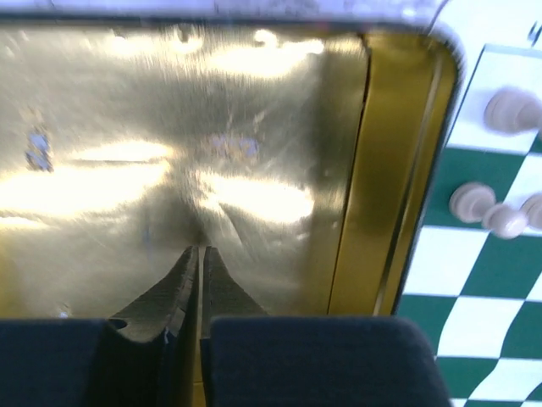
1. I need to center on the green-and-white checked board located at (489,297). Shift left or right?
From what I can see, right.
2. whats the distance gripper tips -> the pawn located at (474,208)
Round it.
roughly 4 inches
3. Give me the range from the camera to the green-and-white checked board located at (489,297). Round it.
That's 7 inches.
